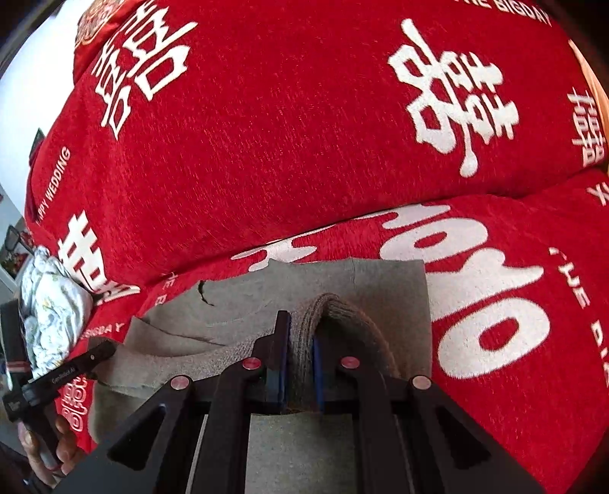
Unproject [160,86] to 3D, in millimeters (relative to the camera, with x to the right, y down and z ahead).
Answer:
(-193, -243, 217)

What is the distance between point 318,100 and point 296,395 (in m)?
0.26

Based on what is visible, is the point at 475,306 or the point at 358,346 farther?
the point at 475,306

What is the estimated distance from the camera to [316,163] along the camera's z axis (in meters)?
0.25

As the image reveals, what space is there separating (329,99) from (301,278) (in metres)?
0.21

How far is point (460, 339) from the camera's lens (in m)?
0.15

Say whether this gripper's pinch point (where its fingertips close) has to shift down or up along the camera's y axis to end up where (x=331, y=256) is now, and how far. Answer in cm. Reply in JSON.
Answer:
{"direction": "up", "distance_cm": 4.0}

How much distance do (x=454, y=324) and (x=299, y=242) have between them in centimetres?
23.3

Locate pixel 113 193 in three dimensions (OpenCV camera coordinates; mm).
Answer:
(-345, -124, 324)

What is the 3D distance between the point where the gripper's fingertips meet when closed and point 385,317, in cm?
9.0

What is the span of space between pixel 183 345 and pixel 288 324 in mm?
226

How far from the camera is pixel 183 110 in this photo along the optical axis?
23.2 cm

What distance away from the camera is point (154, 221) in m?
0.32

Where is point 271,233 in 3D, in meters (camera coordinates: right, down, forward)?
(-0.038, -0.037, 0.329)

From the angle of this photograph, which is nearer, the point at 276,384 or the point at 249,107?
the point at 276,384

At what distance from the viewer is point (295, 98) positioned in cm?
21.3

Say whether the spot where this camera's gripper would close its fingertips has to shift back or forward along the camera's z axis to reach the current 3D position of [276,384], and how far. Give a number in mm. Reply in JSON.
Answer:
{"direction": "back", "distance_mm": 59}

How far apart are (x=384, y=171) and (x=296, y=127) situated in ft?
0.37

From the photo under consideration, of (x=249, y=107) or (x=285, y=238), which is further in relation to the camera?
(x=285, y=238)

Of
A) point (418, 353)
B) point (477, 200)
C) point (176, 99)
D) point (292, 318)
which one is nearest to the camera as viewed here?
point (292, 318)

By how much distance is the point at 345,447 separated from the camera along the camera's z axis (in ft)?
0.32

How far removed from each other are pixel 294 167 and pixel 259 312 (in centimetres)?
16.9

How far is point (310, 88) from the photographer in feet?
0.68

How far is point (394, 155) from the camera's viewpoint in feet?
0.75

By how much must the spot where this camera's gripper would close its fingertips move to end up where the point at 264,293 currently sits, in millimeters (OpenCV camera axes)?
(-42, 4, 147)

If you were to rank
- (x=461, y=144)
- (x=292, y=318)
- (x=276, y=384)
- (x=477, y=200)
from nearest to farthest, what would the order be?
(x=276, y=384) < (x=292, y=318) < (x=461, y=144) < (x=477, y=200)

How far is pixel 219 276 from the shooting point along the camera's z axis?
0.36 metres
